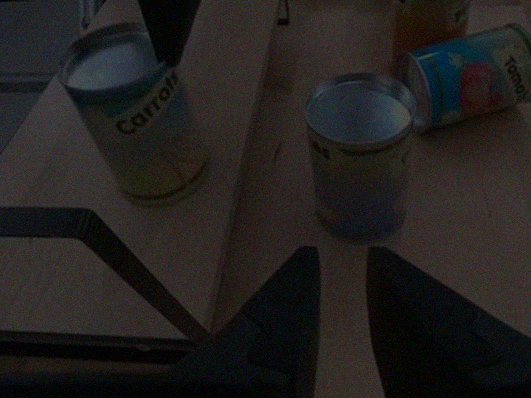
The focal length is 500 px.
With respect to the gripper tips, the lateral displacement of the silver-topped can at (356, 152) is 0.021 meters right.
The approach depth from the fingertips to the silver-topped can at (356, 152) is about 0.182 meters.
